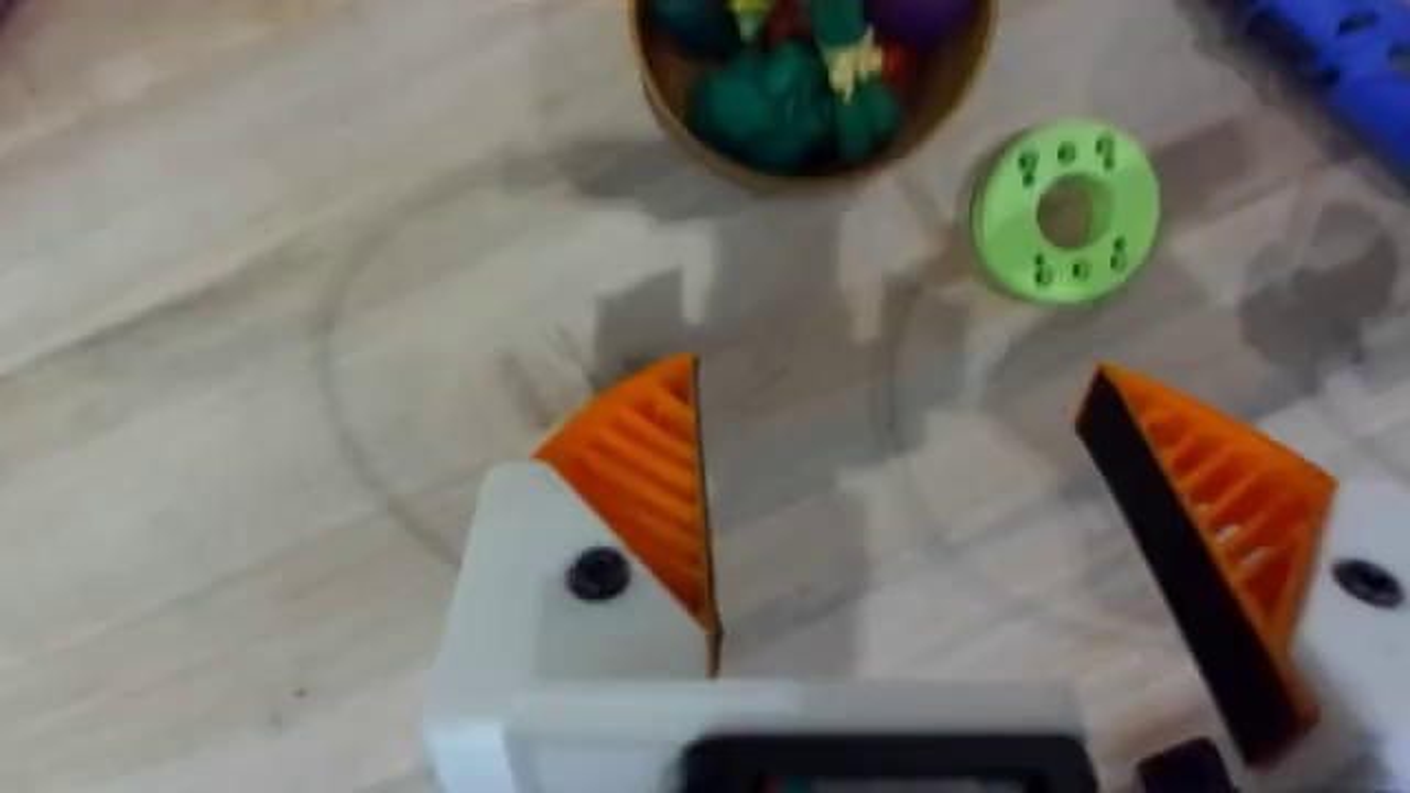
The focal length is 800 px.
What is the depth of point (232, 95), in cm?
39.9
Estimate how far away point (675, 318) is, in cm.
41.2
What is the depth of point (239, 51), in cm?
39.8
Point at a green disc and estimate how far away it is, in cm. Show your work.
Position in the image: (1080, 155)
Edge pixels: (972, 212), (1159, 212)
Size in pixels = 1159 - 972 = 187 px
Physical size ≈ 9.7 cm
Distance from the camera = focal length · physical size / size in pixels = 800 · 9.7 / 187 = 41.5 cm
